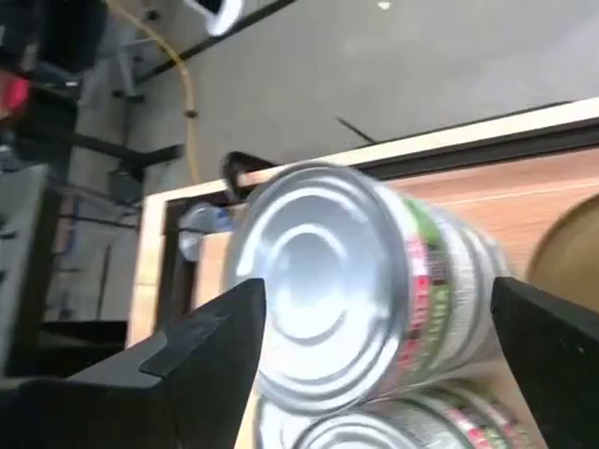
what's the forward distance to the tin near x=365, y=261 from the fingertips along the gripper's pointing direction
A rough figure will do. 2 centimeters
